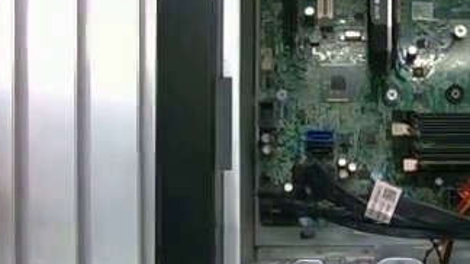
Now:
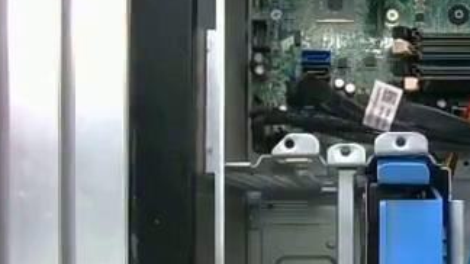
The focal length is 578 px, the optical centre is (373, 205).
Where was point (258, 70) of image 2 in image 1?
[265, 149]
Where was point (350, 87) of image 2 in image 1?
[352, 166]
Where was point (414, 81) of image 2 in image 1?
[412, 163]
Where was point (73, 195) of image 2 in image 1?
[89, 262]
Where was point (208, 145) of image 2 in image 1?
out of view
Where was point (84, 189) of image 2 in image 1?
[100, 256]
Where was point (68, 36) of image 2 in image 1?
[84, 111]
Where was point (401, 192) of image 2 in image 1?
out of view
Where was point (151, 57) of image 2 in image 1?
[174, 200]
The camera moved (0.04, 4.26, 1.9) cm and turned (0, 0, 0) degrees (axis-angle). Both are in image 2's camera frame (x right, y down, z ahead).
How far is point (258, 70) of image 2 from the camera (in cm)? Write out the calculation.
Match in image 1: (265, 149)
Lens distortion: small
Corrected for the turn = (265, 149) rotated by (0, 0, 0) degrees = (265, 149)
Disparity in y = 149 - 70 = 79 px
Pixels from centre = 149 - 205 = -56 px
Depth = (focal length × move down - pixels from centre × move ahead) / disparity = (578 × 4.26 - (-56) × 1.9) / 79 = (2462.28 - (-106.4)) / 79 = 2568.68 / 79 = 32.5 cm
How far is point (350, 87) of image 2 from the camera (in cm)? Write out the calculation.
Match in image 1: (352, 166)
Lens distortion: small
Corrected for the turn = (352, 166) rotated by (0, 0, 0) degrees = (352, 166)
Disparity in y = 166 - 87 = 79 px
Pixels from centre = 166 - 205 = -39 px
Depth = (focal length × move down - pixels from centre × move ahead) / disparity = (578 × 4.26 - (-39) × 1.9) / 79 = (2462.28 - (-74.1)) / 79 = 2536.38 / 79 = 32.1 cm
